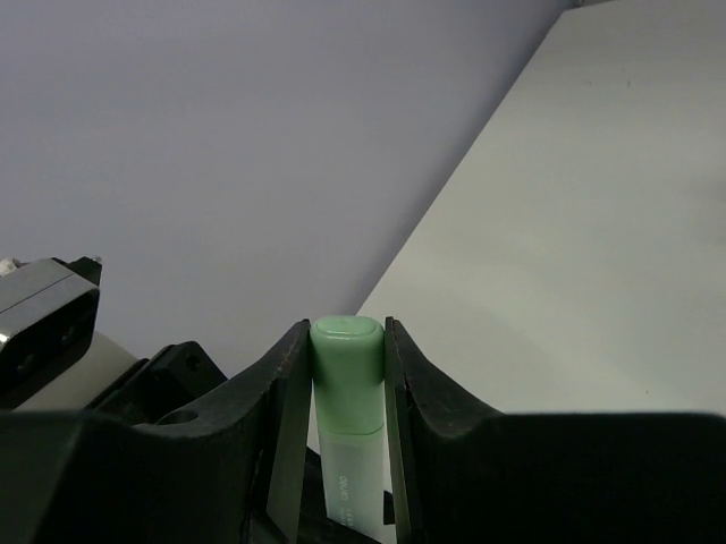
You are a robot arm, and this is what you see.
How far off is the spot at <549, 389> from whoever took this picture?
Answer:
~15.0 inches.
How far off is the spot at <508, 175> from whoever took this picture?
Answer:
~21.7 inches.
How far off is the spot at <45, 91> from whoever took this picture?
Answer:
~16.9 inches.
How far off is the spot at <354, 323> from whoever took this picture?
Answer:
~5.7 inches.
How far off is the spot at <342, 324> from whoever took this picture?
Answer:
~5.6 inches.
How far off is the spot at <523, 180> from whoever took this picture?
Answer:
~20.7 inches.
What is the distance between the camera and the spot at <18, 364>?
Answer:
~5.9 inches.
